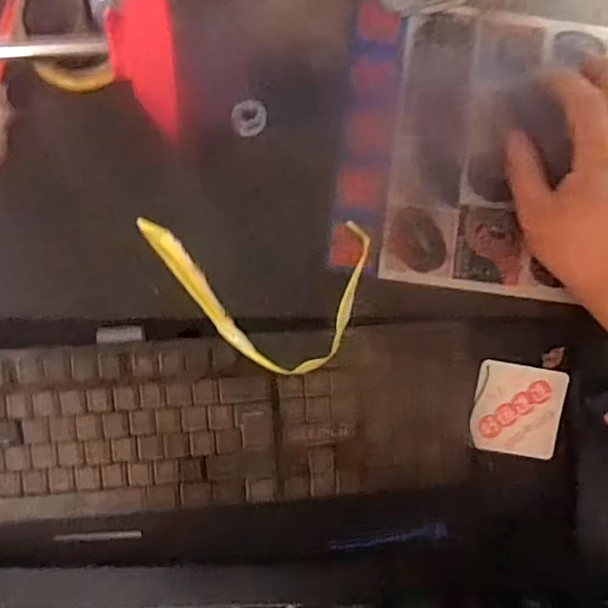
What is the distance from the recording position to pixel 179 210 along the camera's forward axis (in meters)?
0.434

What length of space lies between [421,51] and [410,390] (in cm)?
25.0

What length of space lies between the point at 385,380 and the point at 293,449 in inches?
3.34

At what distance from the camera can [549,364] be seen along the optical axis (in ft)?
1.485

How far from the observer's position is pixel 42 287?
16.46 inches

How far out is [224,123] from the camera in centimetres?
42.5

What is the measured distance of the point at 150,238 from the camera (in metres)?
0.406

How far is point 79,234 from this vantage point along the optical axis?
423mm

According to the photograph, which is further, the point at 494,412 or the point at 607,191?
the point at 494,412

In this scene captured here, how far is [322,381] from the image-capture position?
419 mm

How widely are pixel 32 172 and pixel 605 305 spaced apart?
1.337ft

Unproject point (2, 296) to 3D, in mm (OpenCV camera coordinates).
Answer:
(-220, -4, 410)

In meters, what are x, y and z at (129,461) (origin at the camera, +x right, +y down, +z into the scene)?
(-0.126, 0.114, 0.403)

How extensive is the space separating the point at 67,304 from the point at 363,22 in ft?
0.986

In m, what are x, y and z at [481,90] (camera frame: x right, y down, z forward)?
(0.130, -0.156, 0.447)

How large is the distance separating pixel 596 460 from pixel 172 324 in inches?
13.20

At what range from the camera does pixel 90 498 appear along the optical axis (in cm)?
39.8

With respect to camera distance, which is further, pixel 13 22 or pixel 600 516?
pixel 600 516

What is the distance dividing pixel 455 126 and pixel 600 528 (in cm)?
32.5

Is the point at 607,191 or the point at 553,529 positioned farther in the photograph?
the point at 553,529

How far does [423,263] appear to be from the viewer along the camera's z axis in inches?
16.87
